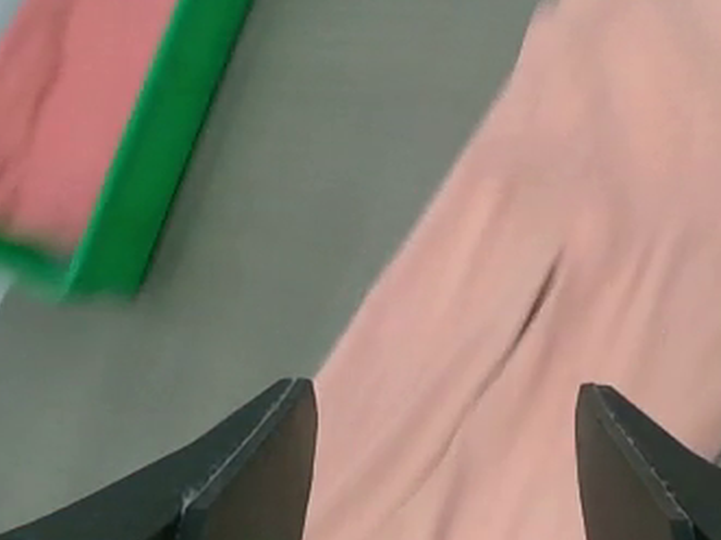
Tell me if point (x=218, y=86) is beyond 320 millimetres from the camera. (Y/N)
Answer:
Y
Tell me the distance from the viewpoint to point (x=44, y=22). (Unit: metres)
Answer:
0.774 metres
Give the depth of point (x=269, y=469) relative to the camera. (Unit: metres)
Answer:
0.113 metres
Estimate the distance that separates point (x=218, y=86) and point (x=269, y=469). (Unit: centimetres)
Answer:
59.5 centimetres
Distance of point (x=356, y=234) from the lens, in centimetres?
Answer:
53.8 centimetres
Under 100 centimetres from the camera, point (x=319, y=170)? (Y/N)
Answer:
Y
